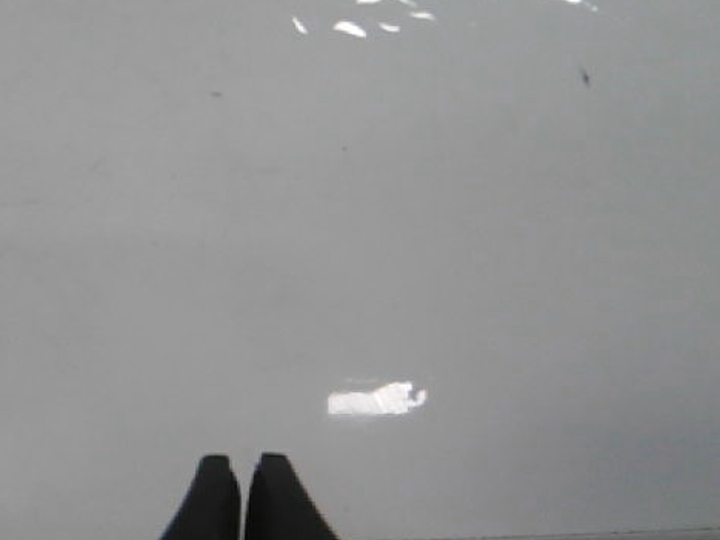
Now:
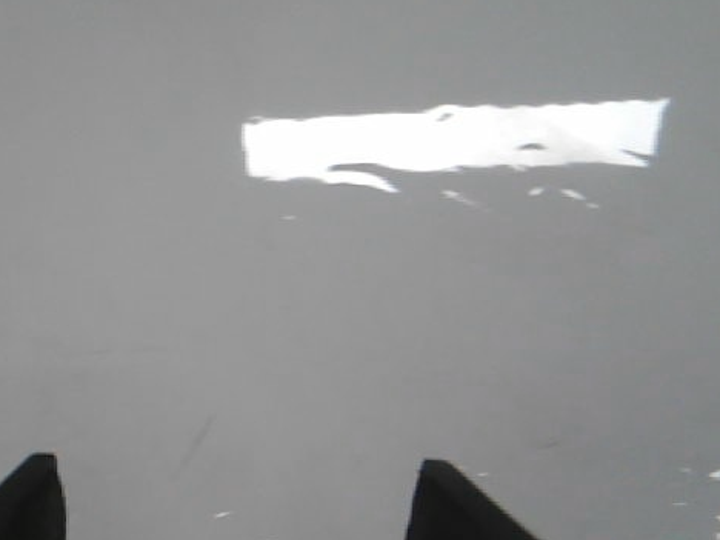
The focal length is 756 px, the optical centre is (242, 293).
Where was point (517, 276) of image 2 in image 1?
out of view
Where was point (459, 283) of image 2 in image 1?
out of view
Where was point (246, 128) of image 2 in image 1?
out of view
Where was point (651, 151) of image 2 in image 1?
out of view
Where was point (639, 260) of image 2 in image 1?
out of view
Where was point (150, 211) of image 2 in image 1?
out of view
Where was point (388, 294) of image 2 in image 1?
out of view
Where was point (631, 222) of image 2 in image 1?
out of view
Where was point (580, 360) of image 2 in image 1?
out of view
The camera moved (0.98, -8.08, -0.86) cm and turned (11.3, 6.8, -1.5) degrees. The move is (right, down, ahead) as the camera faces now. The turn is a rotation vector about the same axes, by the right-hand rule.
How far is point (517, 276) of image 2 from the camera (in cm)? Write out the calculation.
Same point in image 1: out of view, so can't triangulate
Estimated depth ~ 18.7 cm
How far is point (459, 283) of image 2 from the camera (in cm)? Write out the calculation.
Same point in image 1: out of view, so can't triangulate
Estimated depth ~ 18.5 cm
